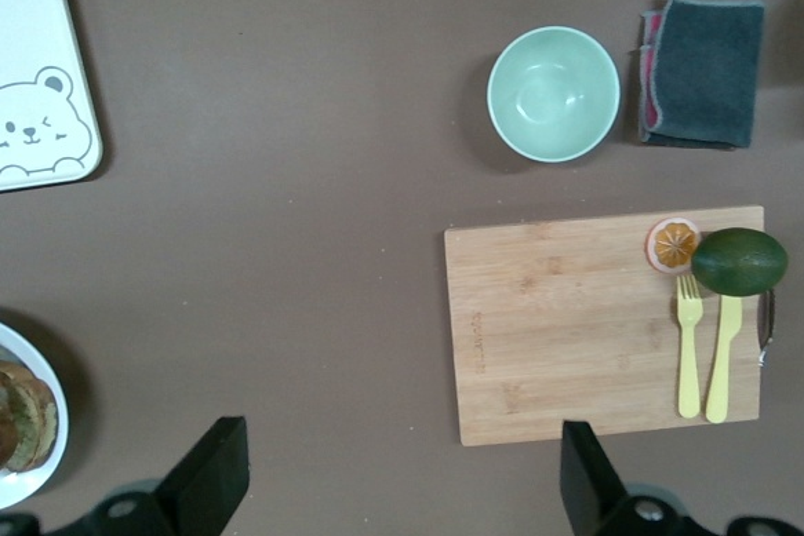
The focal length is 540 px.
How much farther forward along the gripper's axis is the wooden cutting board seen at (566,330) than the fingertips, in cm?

38.6cm

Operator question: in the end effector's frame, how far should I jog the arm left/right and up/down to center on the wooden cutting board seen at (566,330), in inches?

5.6in right; 3.2in down

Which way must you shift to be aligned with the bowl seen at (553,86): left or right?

Right

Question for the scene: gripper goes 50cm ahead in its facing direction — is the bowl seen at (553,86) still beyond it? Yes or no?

No

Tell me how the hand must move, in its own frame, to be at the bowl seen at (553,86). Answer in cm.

12.0cm right; 16.6cm up; 37.1cm forward

